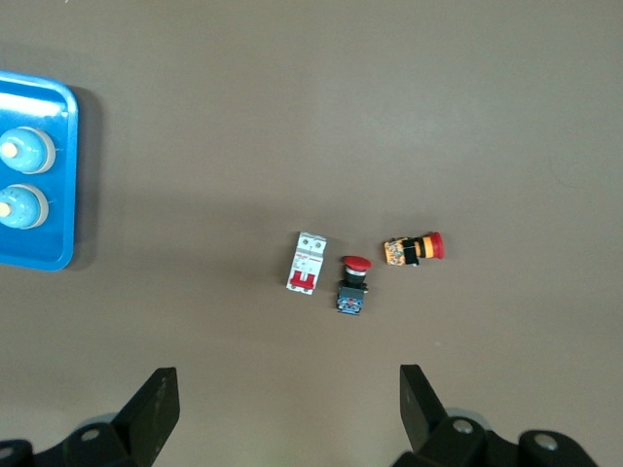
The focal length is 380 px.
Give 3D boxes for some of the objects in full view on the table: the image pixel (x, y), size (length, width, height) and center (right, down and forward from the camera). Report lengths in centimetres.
white circuit breaker: [308, 260], [7.8, 3.7, 6.8], [-0.6, 4.0, 51.2] cm

